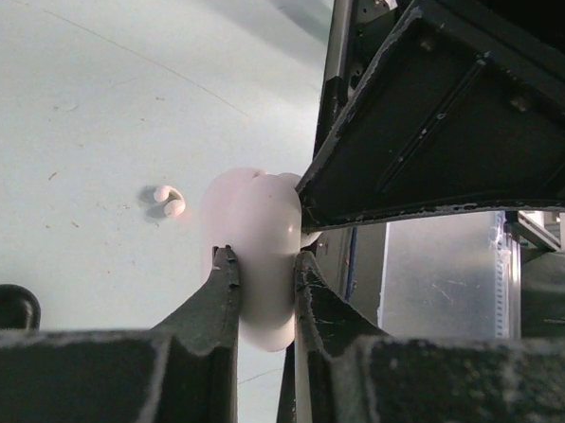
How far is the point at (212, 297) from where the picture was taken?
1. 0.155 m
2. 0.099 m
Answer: 2.
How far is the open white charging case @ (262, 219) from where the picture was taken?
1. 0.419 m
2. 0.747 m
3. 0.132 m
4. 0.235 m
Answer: 3.
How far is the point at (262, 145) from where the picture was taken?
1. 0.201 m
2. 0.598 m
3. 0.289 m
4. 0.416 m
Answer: 4.
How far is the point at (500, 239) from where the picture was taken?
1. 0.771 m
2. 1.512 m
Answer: 1.
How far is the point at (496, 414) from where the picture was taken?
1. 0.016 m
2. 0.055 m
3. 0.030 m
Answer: 3.
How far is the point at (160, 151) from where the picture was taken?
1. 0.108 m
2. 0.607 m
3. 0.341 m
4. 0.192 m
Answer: 3.
